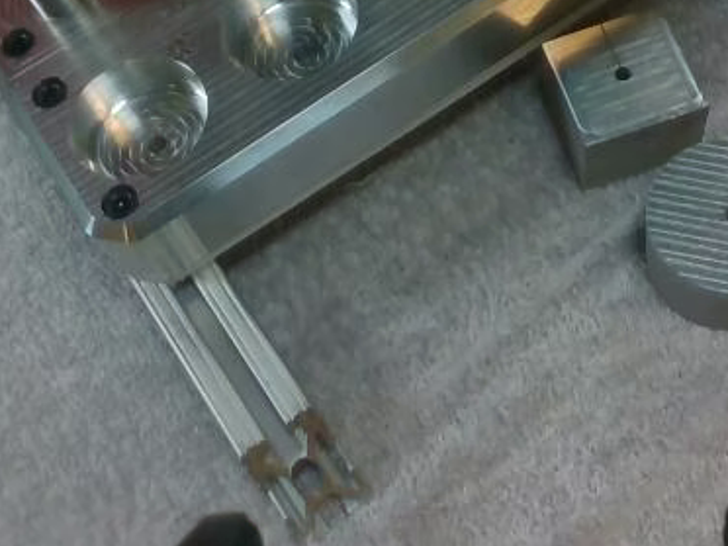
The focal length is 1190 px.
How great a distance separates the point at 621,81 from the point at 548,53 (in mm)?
24

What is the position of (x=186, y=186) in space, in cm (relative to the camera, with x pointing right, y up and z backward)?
(-4.9, 2.4, -33.5)

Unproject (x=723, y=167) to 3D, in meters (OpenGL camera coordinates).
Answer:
(0.103, 0.030, -0.336)

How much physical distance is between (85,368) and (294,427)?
0.268ft

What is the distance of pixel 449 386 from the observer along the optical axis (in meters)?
0.355

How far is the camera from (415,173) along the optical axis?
38.7 cm

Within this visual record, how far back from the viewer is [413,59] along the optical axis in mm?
342

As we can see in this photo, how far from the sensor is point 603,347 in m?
0.351

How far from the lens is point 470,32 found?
0.347 meters

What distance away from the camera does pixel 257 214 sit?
0.356 meters

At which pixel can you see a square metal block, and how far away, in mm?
(625, 92), 351 mm

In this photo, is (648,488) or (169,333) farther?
(169,333)

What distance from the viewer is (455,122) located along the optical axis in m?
0.391

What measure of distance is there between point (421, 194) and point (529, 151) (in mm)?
38

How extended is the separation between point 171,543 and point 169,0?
0.160 metres

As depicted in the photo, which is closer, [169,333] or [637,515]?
[637,515]

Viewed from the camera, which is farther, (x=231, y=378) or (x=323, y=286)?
(x=323, y=286)

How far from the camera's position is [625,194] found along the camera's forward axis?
14.52 inches
